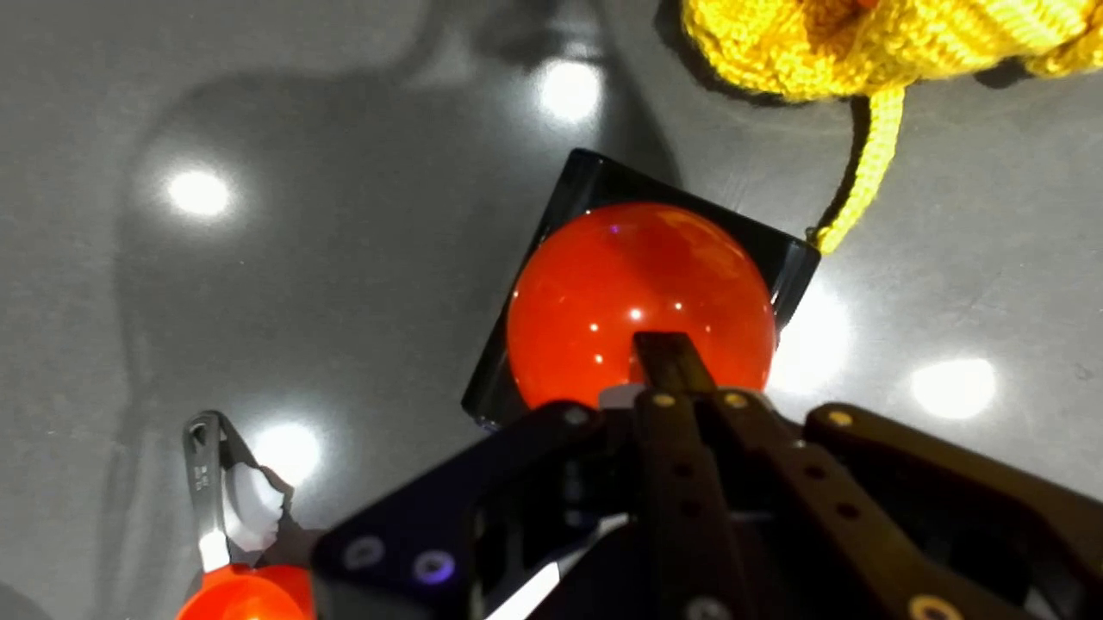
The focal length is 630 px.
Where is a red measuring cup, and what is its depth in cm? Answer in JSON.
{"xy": [246, 592], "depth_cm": 29.4}
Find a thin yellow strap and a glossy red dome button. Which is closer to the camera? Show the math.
Thin yellow strap: pixel (886, 102), depth ≈ 27.0 cm
Glossy red dome button: pixel (641, 269), depth ≈ 18.9 cm
Compare the depths: 18.9 < 27.0
Answer: glossy red dome button
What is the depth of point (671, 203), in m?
0.22
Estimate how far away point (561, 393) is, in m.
0.20
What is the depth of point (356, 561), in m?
0.08
